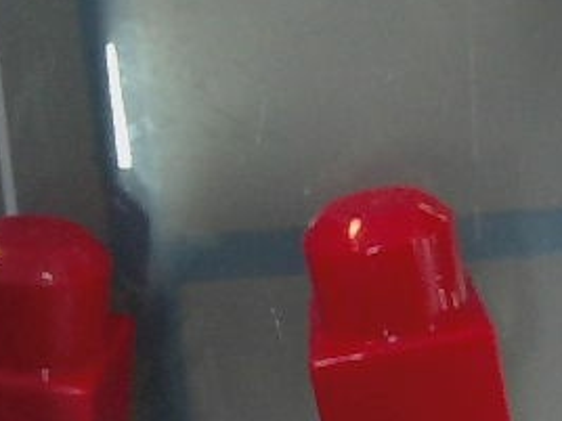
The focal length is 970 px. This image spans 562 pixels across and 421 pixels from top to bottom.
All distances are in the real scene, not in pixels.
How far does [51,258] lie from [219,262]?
38 mm

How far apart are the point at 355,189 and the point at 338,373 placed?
0.043 m

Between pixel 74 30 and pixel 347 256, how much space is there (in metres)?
0.066

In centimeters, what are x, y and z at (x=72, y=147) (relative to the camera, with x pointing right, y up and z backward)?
(-3.9, 1.2, -18.5)

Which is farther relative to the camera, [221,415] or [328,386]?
[221,415]

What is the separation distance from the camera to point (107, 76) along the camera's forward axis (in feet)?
0.595

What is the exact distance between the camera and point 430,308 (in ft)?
0.518

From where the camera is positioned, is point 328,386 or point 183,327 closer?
point 328,386

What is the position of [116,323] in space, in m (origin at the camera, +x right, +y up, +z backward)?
(-0.030, -0.021, -0.181)

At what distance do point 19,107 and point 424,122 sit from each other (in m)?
0.075

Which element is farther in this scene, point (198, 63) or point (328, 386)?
point (198, 63)

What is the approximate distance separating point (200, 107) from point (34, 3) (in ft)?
0.114

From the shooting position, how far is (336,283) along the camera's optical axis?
15.9 centimetres

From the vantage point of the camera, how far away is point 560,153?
0.183 m

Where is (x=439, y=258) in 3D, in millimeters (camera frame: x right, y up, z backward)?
(26, -8, -159)

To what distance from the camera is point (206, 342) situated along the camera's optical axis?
0.195 meters

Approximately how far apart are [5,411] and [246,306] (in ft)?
0.171

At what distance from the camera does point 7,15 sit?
0.179 metres

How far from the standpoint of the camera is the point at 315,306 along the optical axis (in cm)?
16.6

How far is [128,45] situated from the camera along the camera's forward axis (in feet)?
0.590

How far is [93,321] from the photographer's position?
16.5cm
